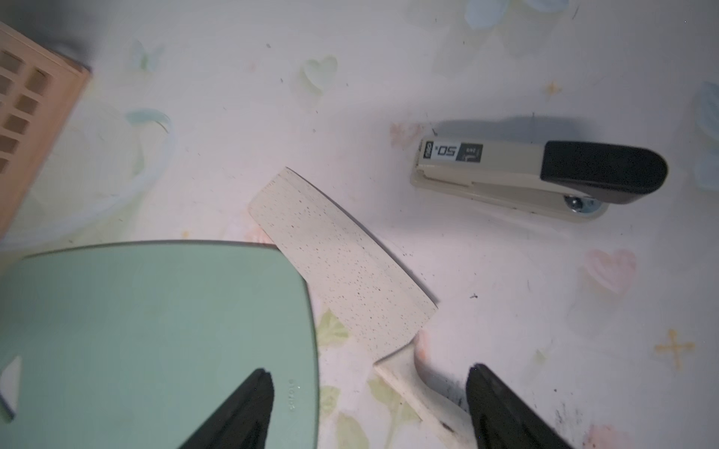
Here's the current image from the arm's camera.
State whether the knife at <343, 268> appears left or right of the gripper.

left

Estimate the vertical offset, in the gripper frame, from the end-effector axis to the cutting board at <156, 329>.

9.9 cm down

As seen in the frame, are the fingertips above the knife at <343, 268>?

no

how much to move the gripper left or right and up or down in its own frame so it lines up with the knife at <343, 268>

2.1 cm left; 4.3 cm down

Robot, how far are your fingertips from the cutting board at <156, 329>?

approximately 24.9 cm

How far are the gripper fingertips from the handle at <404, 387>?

approximately 13.9 cm

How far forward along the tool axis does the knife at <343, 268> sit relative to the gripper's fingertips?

approximately 12.5 cm

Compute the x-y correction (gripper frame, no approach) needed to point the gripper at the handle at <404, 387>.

3.2 cm right; 11.5 cm down

